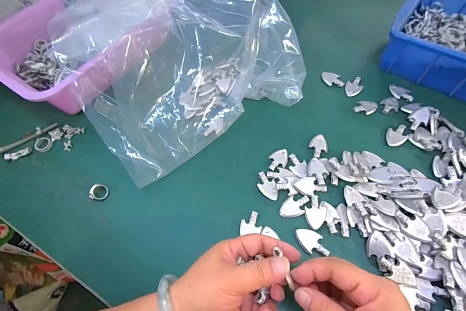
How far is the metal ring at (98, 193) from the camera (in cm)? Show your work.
Edge pixels: (88, 192), (109, 192)
Real span ~ 2.8 cm
Span in pixels = 109 - 88 = 21 px
Focal length ~ 260 px
Depth = focal length * real span / span in pixels = 260 * 2.8 / 21 = 34.7 cm
